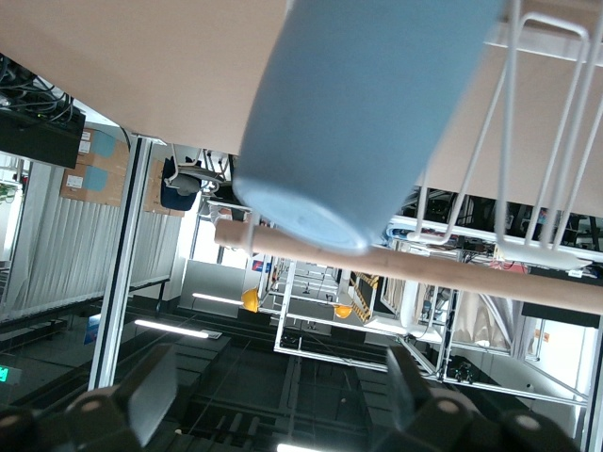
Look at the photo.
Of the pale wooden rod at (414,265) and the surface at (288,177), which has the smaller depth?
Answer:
surface at (288,177)
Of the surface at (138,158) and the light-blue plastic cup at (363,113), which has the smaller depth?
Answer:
light-blue plastic cup at (363,113)
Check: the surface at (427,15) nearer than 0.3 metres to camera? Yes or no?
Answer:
yes
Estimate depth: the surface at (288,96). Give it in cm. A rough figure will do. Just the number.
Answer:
12
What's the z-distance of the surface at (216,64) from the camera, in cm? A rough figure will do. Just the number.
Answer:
39
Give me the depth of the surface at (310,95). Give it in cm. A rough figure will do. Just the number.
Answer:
11
